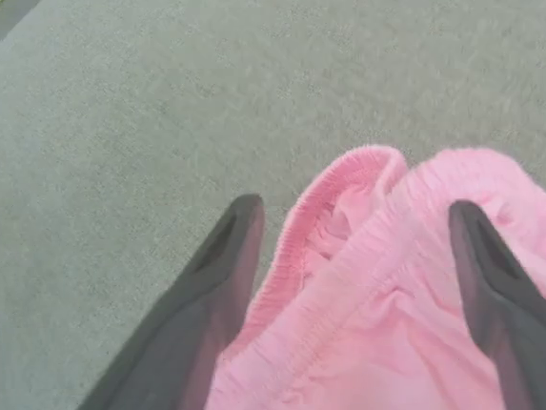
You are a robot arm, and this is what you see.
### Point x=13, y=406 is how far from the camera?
0.258 m

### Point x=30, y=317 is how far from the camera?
0.267 m

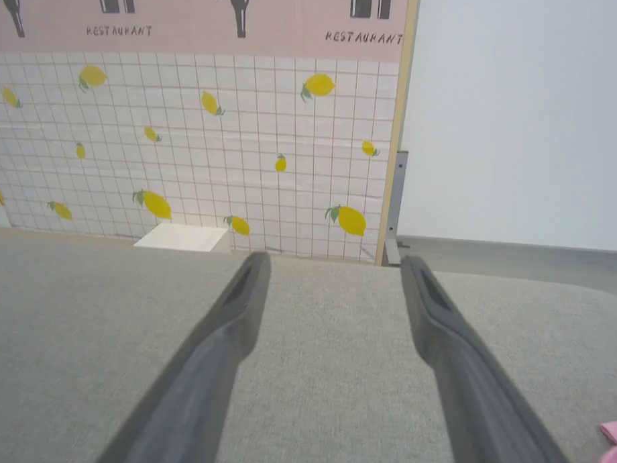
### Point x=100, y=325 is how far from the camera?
0.328 m

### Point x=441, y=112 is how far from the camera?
0.876 m

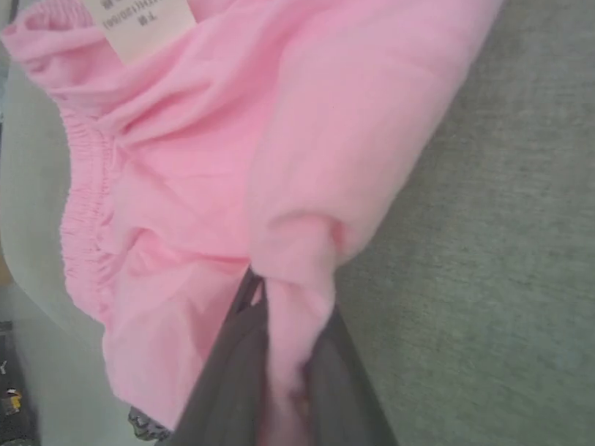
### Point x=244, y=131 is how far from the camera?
0.142 m

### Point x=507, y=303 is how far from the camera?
0.107 m

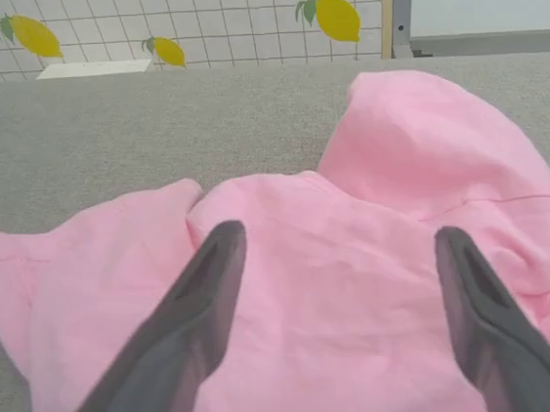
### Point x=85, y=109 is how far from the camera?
0.389 m

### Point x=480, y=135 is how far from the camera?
0.200 m

